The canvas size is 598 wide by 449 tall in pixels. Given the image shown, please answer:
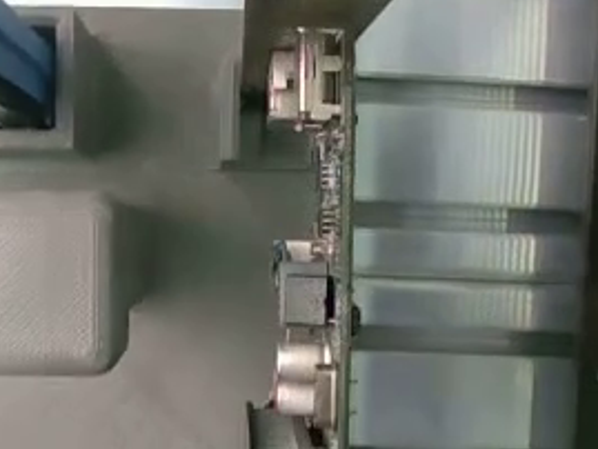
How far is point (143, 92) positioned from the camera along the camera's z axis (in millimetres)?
271

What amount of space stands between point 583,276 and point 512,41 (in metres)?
0.078

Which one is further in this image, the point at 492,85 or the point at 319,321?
the point at 492,85

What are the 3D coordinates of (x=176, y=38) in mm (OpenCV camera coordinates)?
(-38, -57, 272)

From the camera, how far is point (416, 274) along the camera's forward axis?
28.5 cm

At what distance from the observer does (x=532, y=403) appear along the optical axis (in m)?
0.288

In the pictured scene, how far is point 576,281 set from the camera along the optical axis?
28.8 centimetres

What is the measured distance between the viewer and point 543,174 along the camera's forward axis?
0.288m

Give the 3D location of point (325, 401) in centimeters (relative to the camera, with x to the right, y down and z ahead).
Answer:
(0.4, 2.9, 14.1)

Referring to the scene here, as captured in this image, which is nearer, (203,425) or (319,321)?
(319,321)

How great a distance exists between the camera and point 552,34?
0.288 m

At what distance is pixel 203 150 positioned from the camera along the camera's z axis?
0.273 metres

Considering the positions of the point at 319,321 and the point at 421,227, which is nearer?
the point at 319,321

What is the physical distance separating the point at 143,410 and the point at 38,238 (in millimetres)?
152

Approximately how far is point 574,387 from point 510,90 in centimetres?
9.7

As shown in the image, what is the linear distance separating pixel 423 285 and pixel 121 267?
0.533ft

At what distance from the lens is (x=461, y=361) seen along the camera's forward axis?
28.6 cm

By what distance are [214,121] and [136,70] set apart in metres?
0.029

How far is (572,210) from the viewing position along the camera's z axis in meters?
0.288

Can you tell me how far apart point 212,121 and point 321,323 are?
0.143 metres

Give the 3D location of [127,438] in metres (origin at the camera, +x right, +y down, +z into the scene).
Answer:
(-0.054, 0.068, 0.272)
